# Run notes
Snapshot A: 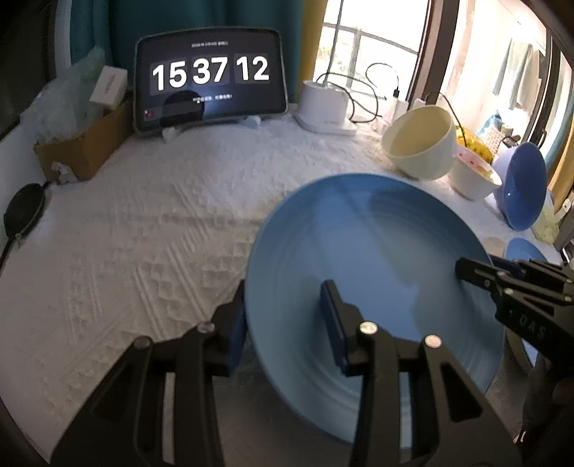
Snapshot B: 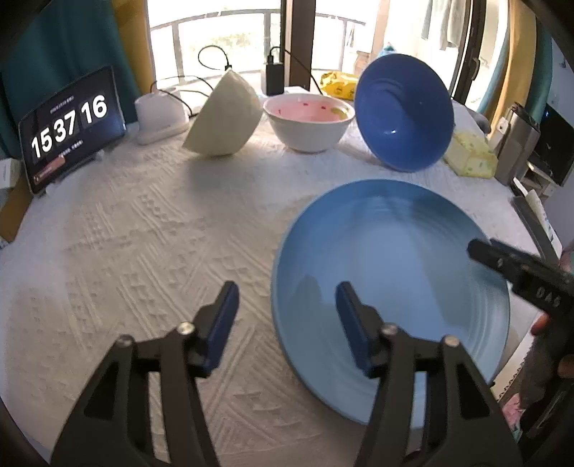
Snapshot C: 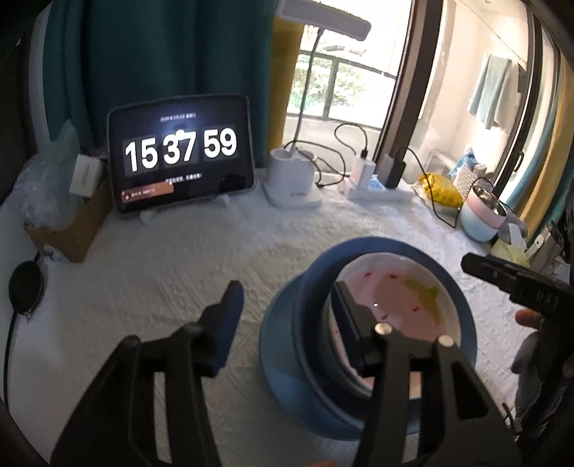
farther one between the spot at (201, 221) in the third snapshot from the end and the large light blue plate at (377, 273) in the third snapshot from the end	The spot at (201, 221) in the third snapshot from the end.
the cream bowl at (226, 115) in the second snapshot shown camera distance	0.206 metres.
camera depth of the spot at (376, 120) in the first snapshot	0.379 metres.
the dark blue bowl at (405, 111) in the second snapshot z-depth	0.283 metres.
